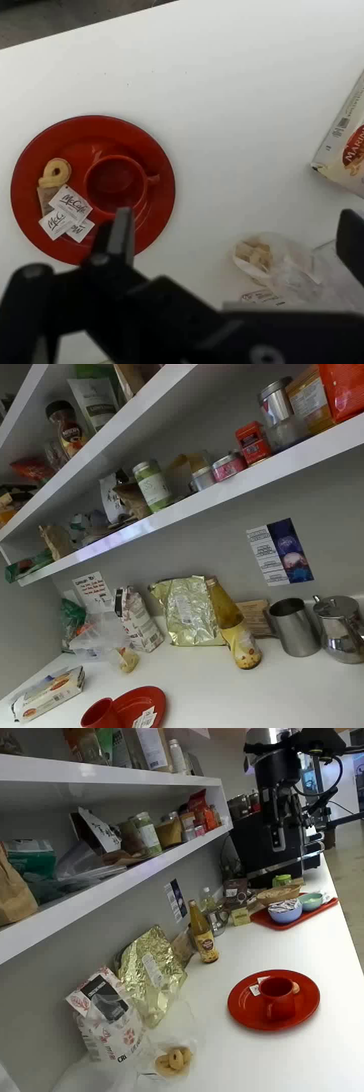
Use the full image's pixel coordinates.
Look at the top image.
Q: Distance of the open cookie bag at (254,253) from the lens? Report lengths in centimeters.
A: approx. 67.5 cm
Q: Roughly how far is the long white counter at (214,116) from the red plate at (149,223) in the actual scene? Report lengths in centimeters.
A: approx. 20.8 cm
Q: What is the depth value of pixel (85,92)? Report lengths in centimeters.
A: approx. 55.4 cm
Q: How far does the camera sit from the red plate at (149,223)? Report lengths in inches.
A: approx. 24.6 in
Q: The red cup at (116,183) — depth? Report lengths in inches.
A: approx. 23.1 in
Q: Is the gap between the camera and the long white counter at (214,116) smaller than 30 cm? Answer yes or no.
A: no
